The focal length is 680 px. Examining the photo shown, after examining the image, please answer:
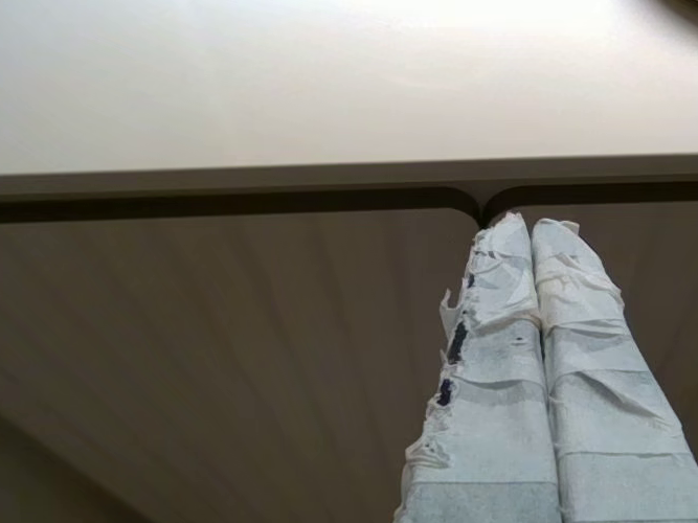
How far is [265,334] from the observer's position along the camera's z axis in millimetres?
497

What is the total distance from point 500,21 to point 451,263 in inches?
5.98

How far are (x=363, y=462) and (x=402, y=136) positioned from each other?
1.434 ft

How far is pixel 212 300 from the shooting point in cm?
46.5

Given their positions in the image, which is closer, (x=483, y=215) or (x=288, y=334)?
(x=483, y=215)

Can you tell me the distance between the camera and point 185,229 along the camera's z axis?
1.335ft

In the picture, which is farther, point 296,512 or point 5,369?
point 296,512

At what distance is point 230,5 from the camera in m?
0.455

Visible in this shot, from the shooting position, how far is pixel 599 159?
33.8cm

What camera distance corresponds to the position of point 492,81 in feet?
1.252

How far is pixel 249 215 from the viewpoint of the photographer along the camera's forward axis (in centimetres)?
39.1

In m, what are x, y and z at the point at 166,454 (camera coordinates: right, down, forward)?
(-0.175, 0.190, 0.701)

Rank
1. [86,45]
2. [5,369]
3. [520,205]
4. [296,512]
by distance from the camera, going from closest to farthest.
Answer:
[520,205] < [86,45] < [5,369] < [296,512]

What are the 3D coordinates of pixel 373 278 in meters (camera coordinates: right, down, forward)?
(0.016, 0.011, 0.433)

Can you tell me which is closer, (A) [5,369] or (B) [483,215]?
(B) [483,215]

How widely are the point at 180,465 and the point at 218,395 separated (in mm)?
184

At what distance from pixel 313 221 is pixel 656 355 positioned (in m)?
0.293

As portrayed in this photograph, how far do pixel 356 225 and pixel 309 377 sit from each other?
7.76 inches

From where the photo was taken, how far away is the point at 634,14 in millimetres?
402

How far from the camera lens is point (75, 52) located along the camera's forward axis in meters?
0.446

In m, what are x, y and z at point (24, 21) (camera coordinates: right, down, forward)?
(-0.199, -0.150, 0.472)

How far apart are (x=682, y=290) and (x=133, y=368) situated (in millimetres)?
410

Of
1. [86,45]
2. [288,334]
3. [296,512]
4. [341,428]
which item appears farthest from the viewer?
[296,512]
